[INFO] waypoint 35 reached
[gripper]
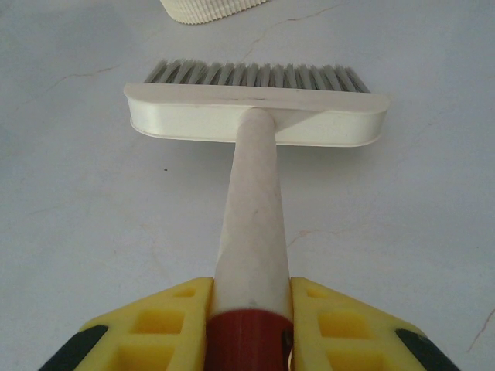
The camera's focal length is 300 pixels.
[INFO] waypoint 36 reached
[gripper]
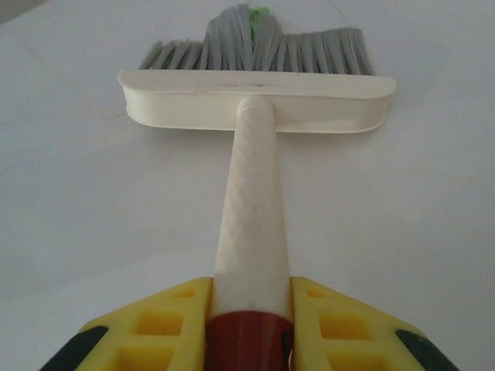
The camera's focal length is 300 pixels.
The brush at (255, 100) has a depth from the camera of 16.0 cm.
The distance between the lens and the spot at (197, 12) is 25.2 cm.
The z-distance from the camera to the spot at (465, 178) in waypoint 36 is 16.4 cm.
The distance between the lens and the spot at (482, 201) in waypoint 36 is 15.8 cm.
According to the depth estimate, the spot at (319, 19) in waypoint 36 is 22.8 cm from the camera.
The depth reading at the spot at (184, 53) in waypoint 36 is 20.8 cm.
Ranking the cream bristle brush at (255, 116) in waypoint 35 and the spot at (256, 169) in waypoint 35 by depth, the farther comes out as the cream bristle brush at (255, 116) in waypoint 35.
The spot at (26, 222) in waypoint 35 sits 26.2 cm from the camera.
